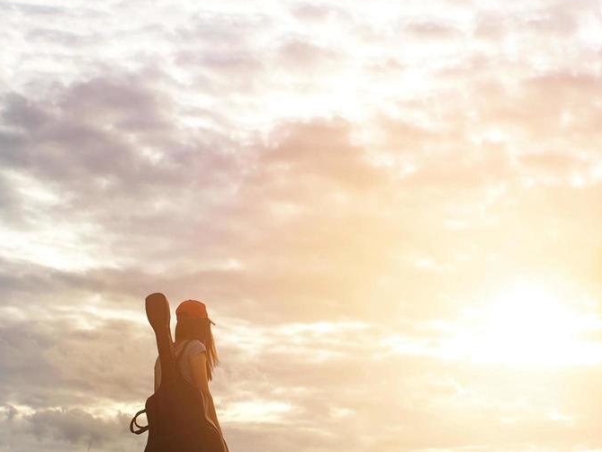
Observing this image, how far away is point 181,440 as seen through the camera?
32.4 feet

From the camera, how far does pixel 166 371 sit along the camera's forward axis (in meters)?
10.2

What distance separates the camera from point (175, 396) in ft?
32.9

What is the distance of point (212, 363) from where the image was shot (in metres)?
10.4

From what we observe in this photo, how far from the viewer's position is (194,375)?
10.0m

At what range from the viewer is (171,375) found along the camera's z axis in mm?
10167

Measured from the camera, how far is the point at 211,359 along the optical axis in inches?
408
